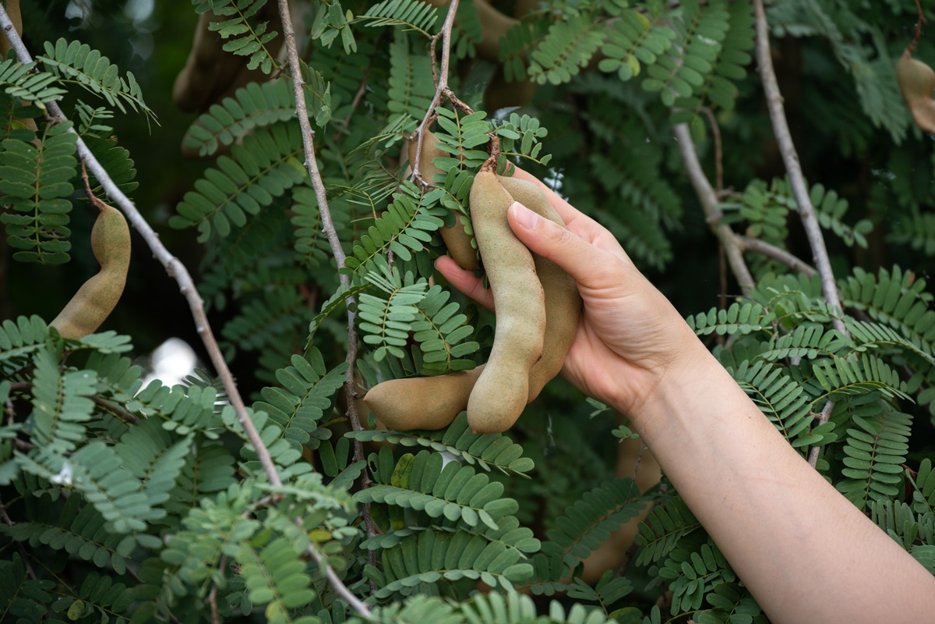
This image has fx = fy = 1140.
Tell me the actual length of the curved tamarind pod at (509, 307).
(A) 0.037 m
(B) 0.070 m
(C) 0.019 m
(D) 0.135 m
D
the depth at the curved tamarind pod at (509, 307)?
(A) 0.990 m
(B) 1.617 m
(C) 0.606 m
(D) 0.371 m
C
